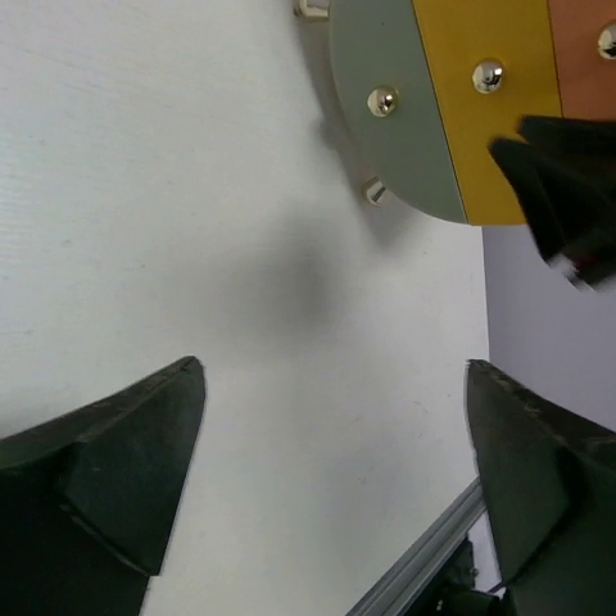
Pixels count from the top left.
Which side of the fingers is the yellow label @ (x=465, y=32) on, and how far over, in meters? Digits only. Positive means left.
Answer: -0.075
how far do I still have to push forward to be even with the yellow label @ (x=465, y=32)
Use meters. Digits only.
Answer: 0.254
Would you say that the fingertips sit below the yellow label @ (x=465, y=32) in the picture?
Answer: yes
